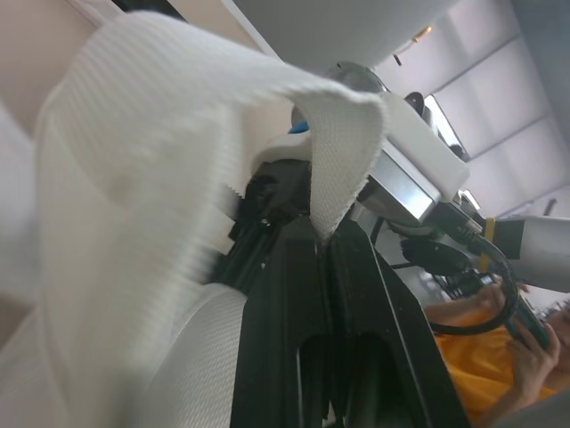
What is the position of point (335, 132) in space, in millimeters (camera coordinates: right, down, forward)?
(10, -17, 75)

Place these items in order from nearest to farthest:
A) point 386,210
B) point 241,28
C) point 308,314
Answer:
point 308,314, point 386,210, point 241,28

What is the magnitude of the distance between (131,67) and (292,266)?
0.207ft

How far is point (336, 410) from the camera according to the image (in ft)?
0.204

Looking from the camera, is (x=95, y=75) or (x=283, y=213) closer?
(x=95, y=75)

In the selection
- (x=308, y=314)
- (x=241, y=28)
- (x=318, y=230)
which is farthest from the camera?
(x=241, y=28)

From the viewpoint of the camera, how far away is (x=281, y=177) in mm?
165

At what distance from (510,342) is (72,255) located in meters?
1.012

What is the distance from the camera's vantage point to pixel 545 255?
294 millimetres

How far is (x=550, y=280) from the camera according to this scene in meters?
0.295

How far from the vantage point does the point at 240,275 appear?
0.150 meters

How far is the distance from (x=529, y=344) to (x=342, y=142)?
99.8 cm

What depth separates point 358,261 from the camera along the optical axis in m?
0.068

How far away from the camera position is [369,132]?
0.245ft

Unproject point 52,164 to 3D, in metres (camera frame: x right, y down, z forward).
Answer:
(-0.063, -0.012, 0.093)

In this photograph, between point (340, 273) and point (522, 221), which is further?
point (522, 221)

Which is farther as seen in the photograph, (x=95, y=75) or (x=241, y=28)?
(x=241, y=28)

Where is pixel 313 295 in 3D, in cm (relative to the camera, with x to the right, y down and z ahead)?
(0.5, 1.5, 6.1)

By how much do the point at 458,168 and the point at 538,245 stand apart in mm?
239

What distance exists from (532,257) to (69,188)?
1.123 ft

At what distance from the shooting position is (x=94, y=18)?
27.5cm

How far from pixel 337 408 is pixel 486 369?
1.071 metres

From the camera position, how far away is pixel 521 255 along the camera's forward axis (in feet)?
0.992
